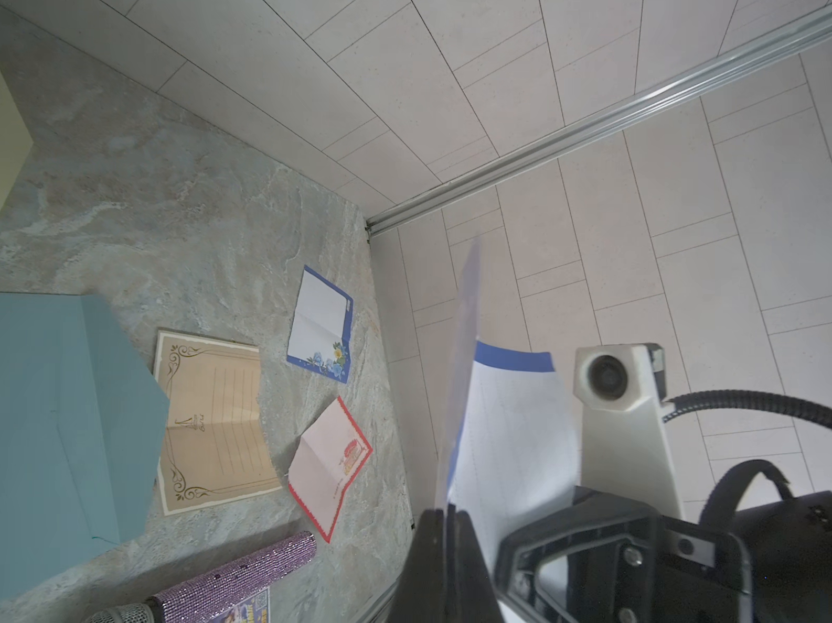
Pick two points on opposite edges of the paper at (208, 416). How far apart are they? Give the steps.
Physical size: about 17.8 cm
Edge pixels: (195, 336), (223, 502)
Size in pixels = sqrt((223 - 195)^2 + (502 - 336)^2) = 168 px
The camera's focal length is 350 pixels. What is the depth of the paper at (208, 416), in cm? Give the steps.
Depth = focal length * physical size / size in pixels = 350 * 17.8 / 168 = 37.1 cm
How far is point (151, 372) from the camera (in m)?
0.368
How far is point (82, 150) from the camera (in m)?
0.353
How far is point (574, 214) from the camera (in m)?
0.659
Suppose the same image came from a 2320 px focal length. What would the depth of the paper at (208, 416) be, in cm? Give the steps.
Depth = focal length * physical size / size in pixels = 2320 * 17.8 / 168 = 245.8 cm
